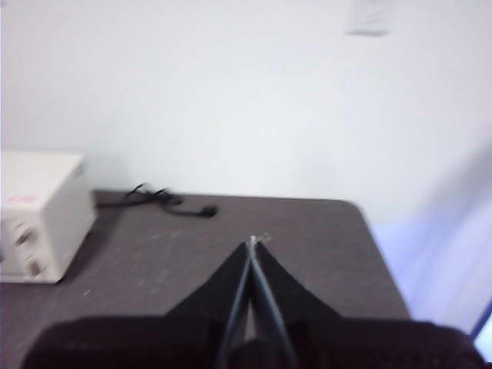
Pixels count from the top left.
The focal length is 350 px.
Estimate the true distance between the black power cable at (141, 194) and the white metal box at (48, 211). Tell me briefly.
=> About 35.8 centimetres, straight-line.
